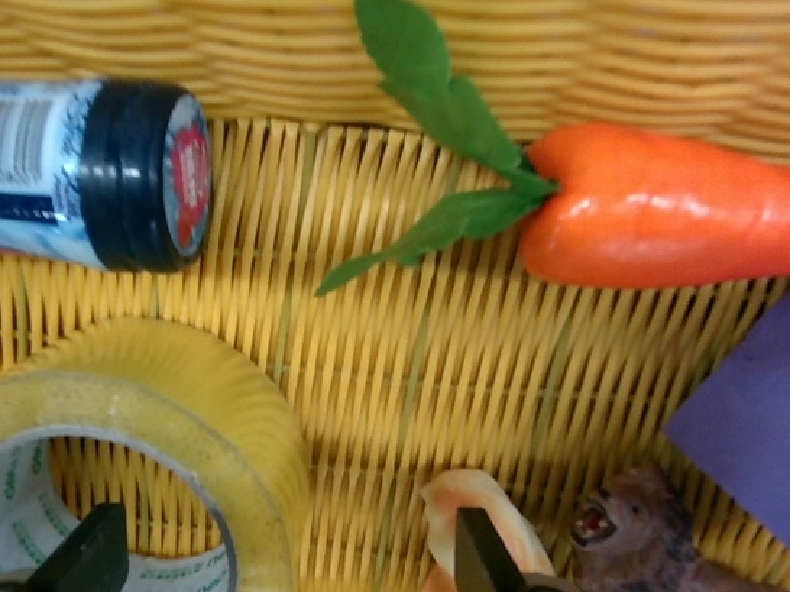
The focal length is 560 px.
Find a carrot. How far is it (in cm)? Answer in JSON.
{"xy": [653, 209], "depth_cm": 12.9}
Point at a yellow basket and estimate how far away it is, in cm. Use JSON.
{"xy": [460, 361], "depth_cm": 18.1}
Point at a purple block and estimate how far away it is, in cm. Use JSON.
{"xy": [732, 426], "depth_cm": 15.4}
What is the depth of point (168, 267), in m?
0.142
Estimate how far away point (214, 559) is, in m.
0.196
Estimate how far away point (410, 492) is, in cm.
19.5
